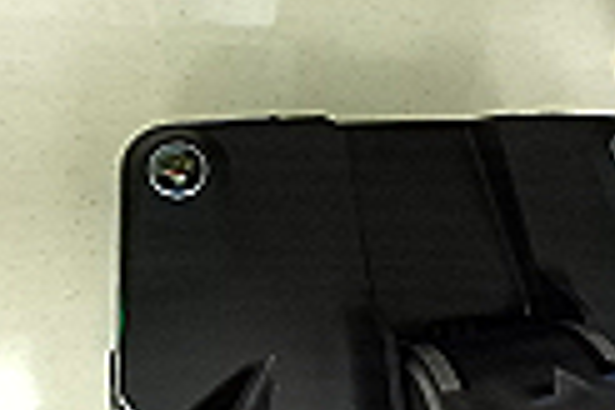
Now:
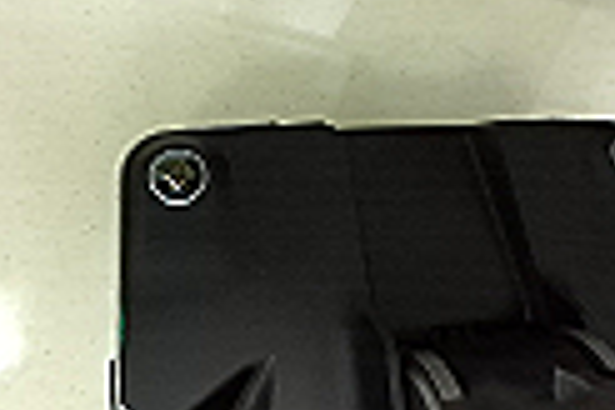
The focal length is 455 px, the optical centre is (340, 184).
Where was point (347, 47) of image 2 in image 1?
[288, 42]
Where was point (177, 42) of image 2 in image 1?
[110, 78]
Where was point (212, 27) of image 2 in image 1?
[143, 54]
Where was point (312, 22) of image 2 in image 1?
[246, 24]
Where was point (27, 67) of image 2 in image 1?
out of view
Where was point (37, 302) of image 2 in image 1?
[35, 382]
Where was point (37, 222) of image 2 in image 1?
[13, 301]
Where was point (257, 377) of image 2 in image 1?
on the gripper
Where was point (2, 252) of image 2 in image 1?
out of view
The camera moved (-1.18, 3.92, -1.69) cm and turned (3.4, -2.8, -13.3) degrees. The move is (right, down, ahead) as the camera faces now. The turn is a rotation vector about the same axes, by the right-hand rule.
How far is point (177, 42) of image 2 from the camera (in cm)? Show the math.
In image 1: (110, 78)
Lens distortion: small
Corrected for the turn = (110, 78) rotated by (-3.4, 2.8, 13.3) degrees = (166, 62)
Parallax in y = 62 − 42 = 20 px
Pixels from centre = 62 − 184 = -122 px
Depth = (focal length × move down − pixels from centre × move ahead) / parallax = (455 × 3.92 − (-122) × (-1.69)) / 20 = (1783.6 − 206.18) / 20 = 1577.42 / 20 = 78.9 cm
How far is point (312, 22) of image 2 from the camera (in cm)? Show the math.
In image 1: (246, 24)
Lens distortion: small
Corrected for the turn = (246, 24) rotated by (-3.4, 2.8, 13.3) degrees = (305, 40)
Parallax in y = 40 − 22 = 18 px
Pixels from centre = 40 − 184 = -144 px
Depth = (focal length × move down − pixels from centre × move ahead) / parallax = (455 × 3.92 − (-144) × (-1.69)) / 18 = (1783.6 − 243.36) / 18 = 1540.24 / 18 = 85.6 cm
